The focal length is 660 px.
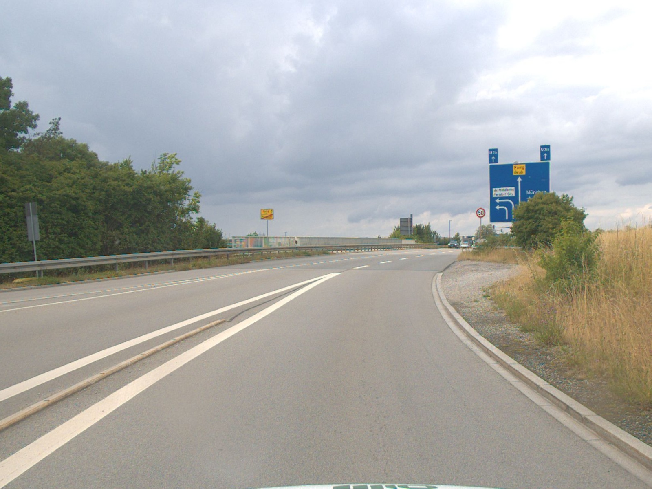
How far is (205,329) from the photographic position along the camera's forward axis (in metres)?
11.5

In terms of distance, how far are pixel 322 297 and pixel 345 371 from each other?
387 inches

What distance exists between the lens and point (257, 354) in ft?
29.9

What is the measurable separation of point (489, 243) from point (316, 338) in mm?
29500

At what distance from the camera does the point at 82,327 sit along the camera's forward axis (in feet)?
39.6

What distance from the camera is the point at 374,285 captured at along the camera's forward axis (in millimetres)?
21499

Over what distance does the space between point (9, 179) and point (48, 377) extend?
25.3 m

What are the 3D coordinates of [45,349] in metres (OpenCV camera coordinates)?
(-4.00, 1.43, 9.58)

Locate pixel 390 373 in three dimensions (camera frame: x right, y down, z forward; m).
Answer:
(0.77, 1.48, 7.85)

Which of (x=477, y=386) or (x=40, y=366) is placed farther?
(x=40, y=366)

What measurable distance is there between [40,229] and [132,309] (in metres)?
16.9

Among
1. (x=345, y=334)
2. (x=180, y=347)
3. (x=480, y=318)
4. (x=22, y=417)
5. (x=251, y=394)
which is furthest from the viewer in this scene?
(x=480, y=318)

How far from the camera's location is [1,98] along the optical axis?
110ft

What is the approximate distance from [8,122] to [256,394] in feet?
109

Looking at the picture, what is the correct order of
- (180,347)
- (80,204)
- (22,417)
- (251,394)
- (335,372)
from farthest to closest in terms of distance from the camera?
(80,204) > (180,347) > (335,372) > (251,394) > (22,417)

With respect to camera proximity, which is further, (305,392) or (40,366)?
(40,366)

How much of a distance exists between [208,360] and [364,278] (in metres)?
16.3

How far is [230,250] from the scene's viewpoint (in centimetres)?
4468

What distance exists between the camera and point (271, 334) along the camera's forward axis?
36.9 ft

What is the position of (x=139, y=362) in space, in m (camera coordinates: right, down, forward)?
(-2.35, 1.42, 8.40)

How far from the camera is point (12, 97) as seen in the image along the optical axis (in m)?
34.6

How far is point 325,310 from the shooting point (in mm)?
14832

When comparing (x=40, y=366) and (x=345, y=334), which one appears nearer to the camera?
(x=40, y=366)
